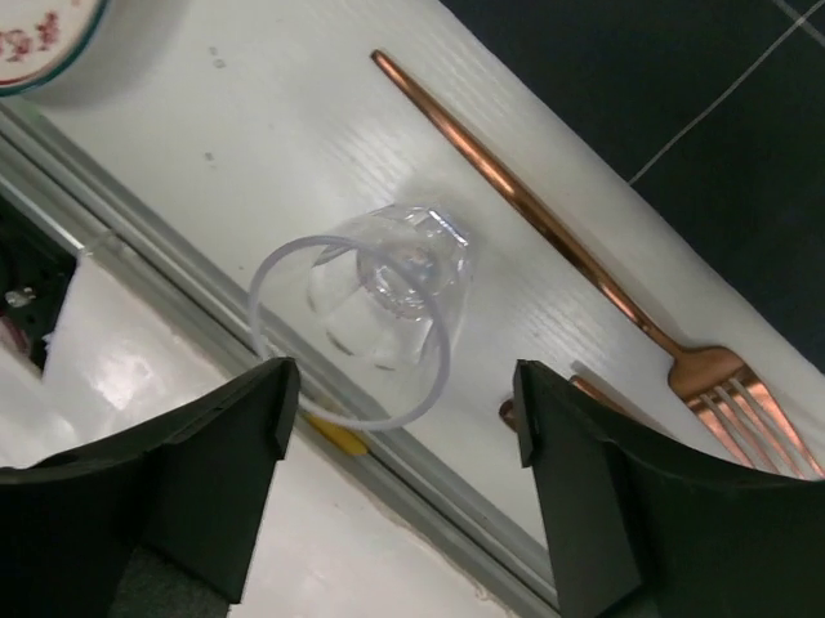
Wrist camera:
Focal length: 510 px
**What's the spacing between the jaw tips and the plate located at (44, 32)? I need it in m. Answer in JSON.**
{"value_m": 0.203}

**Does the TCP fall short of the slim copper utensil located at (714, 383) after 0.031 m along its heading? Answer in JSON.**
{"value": false}

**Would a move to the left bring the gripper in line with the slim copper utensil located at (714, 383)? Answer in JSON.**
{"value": false}

